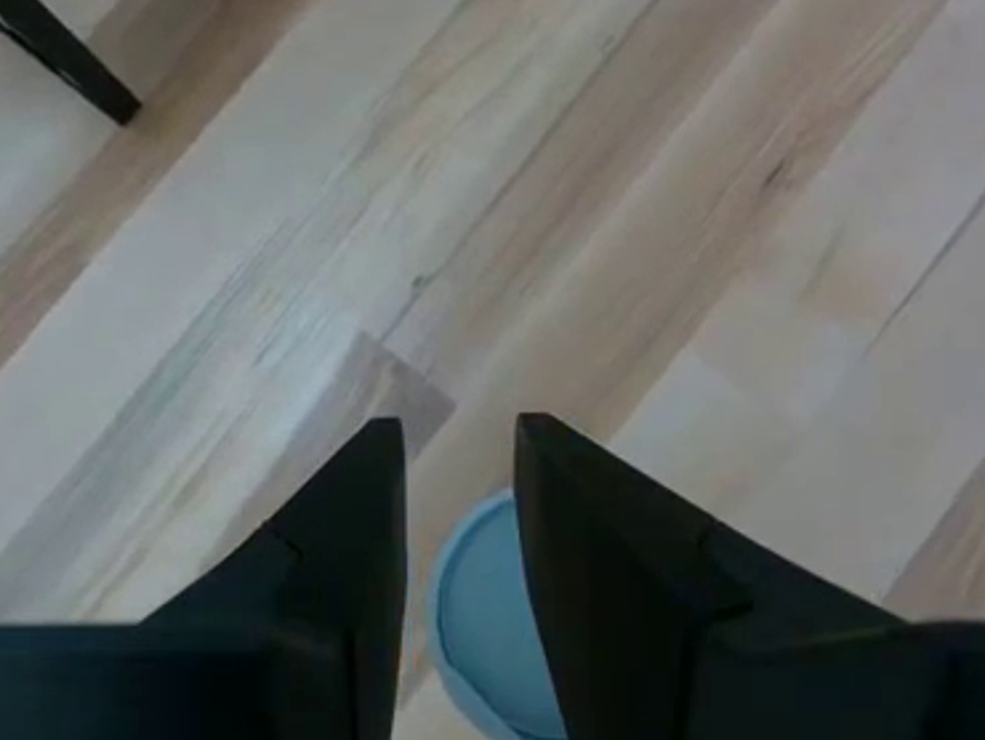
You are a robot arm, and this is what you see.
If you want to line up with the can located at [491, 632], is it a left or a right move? right
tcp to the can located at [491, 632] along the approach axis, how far 3.0 inches
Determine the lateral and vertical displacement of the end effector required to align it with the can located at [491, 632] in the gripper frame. 0.7 inches to the right, 3.7 inches down
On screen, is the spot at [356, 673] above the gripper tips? no
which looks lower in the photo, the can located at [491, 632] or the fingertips the can located at [491, 632]
